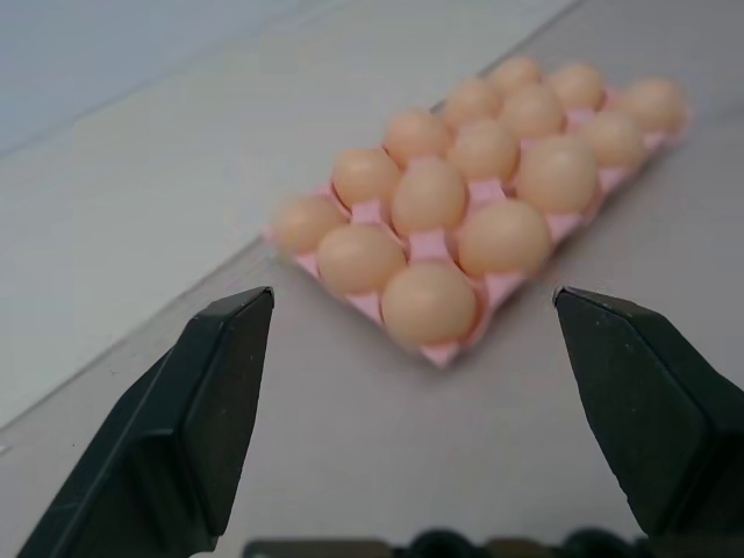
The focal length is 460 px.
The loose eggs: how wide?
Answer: approx. 4.2 cm
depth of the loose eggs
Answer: approx. 19.1 cm
